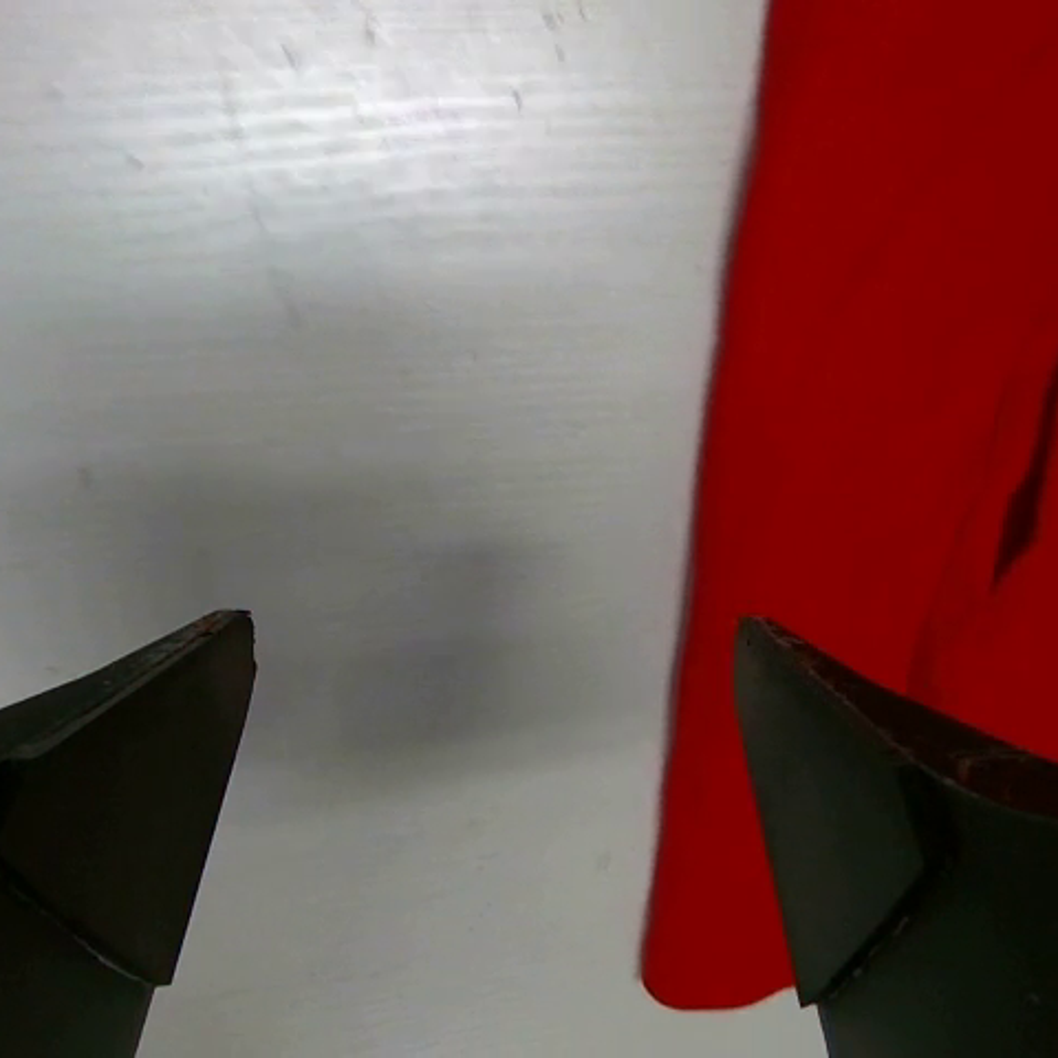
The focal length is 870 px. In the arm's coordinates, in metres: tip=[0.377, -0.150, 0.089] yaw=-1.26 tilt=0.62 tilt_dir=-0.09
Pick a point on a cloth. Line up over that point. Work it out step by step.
Cloth: at (968, 479)
Where the gripper would land: (417, 509)
Gap right in the picture ≈ 0.163 m
Gap up in the picture ≈ -0.001 m
Picture right, in the arm's axes = (cos(yaw), sin(yaw)) = (cos(-1.26), sin(-1.26)) = (0.306, -0.952)
Picture up, in the arm's axes = (-sin(yaw), cos(yaw)) = (0.952, 0.306)
Move = gap right × picture right + gap up × picture up = 0.163 × (0.306, -0.952) + (-0.001) × (0.952, 0.306) = (0.049, -0.155) m
Goal = tip + move = (0.377, -0.150) + (0.049, -0.155) = (0.426, -0.305) m
Length of the move = √(0.049² + (-0.155)²) = 0.163 m
Lined up before the move (within 0.02 m)? 0.163 ≥ 0.02, so no
